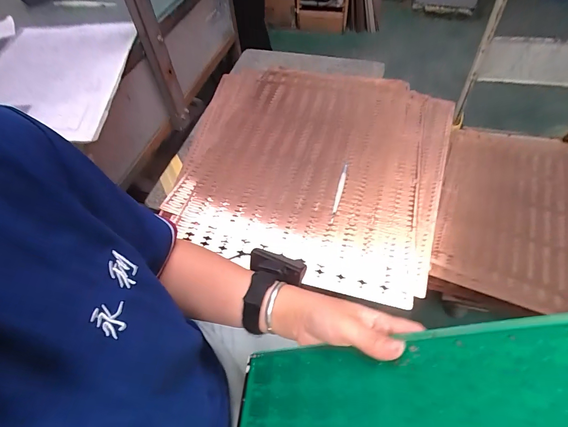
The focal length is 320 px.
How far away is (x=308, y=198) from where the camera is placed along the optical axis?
0.586 m

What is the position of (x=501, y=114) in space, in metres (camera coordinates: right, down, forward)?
(0.950, -0.432, 1.414)

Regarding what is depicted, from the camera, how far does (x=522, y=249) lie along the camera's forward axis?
786 millimetres

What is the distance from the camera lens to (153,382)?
0.778 feet

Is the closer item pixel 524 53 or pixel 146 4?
pixel 146 4

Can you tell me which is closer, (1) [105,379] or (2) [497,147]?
(1) [105,379]

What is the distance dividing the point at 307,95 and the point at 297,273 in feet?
1.622

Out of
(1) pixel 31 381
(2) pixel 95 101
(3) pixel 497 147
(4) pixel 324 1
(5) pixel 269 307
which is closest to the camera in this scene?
(1) pixel 31 381

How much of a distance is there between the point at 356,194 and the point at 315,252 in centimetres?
14.2

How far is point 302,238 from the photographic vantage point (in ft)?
1.755

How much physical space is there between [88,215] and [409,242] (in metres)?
0.452

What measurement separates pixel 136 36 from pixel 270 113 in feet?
0.990

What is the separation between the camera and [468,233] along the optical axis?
2.682ft

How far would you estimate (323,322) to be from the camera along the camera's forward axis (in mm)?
300

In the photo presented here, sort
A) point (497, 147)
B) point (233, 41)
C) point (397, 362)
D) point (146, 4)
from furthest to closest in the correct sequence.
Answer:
1. point (497, 147)
2. point (233, 41)
3. point (146, 4)
4. point (397, 362)

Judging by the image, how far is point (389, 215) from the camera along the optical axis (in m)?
0.554

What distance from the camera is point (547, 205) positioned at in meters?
0.838

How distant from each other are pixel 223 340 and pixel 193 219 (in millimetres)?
209

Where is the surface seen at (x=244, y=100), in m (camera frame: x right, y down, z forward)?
(-0.097, -0.277, 0.794)

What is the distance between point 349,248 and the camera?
52.1 centimetres

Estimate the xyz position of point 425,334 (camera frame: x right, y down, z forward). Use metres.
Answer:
(0.115, 0.099, 0.264)

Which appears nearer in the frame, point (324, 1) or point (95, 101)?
point (95, 101)

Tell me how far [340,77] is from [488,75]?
1.819 feet
